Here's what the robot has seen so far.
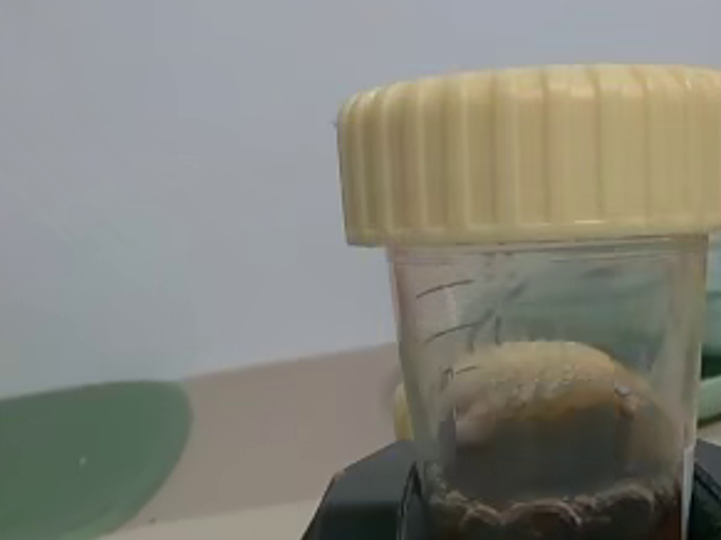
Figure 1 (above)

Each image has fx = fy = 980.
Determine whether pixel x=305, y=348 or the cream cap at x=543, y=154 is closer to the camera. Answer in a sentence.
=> Comparing how far pixel x=305, y=348 and the cream cap at x=543, y=154 are from the camera, the nearer is the cream cap at x=543, y=154.
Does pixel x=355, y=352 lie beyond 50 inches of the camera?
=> no
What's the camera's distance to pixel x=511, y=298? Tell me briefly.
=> Pixel x=511, y=298 has a depth from the camera of 2.9 inches.
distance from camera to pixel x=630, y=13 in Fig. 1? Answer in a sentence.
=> The distance from the camera to pixel x=630, y=13 in Fig. 1 is 20.4 inches.
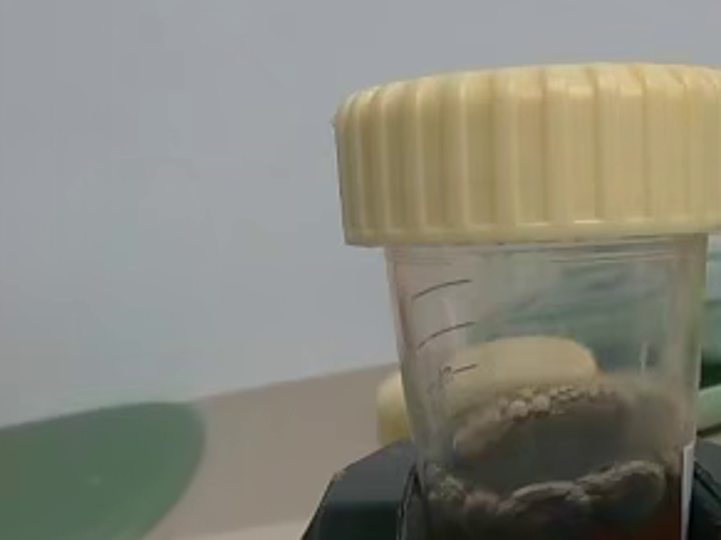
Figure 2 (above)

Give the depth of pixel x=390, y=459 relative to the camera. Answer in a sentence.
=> Seen from the camera, pixel x=390, y=459 lies at a depth of 3.5 inches.
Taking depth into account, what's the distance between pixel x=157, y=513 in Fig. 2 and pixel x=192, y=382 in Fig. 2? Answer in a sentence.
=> A straight line from pixel x=157, y=513 in Fig. 2 to pixel x=192, y=382 in Fig. 2 would be 6.2 inches long.
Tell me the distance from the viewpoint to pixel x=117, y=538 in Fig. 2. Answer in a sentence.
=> Along the camera's viewing axis, pixel x=117, y=538 in Fig. 2 is 15.9 inches out.
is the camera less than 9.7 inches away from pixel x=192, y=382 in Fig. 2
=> no
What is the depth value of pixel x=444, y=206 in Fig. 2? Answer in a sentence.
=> The z-distance from the camera to pixel x=444, y=206 in Fig. 2 is 2.7 inches.
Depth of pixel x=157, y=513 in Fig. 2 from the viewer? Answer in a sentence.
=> Relative to the camera, pixel x=157, y=513 in Fig. 2 sits at a depth of 16.5 inches.
